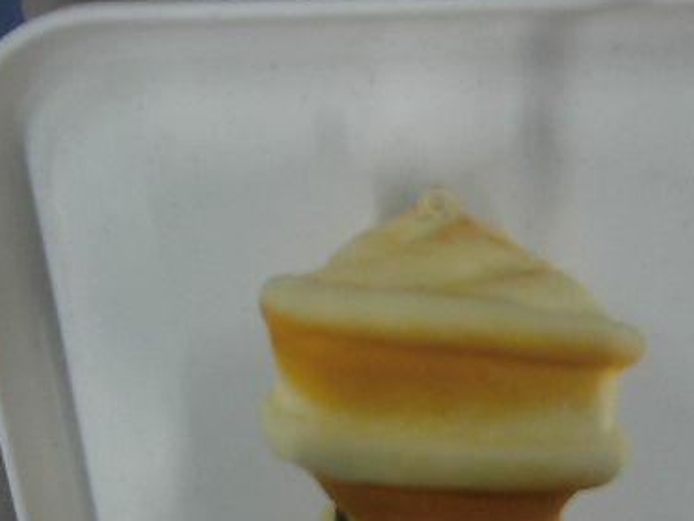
Q: What distance is the point at (112, 436) from the camera at? Answer in a sentence.
A: From the viewpoint of this photo, the point at (112, 436) is 19 cm away.
Q: How far from the camera would you say the point at (384, 293) is? Answer in a sentence.
A: In camera coordinates, the point at (384, 293) has a depth of 12 cm.
Q: Depth estimate for the point at (266, 95), please. Answer in a sentence.
A: The distance from the camera to the point at (266, 95) is 16 cm.
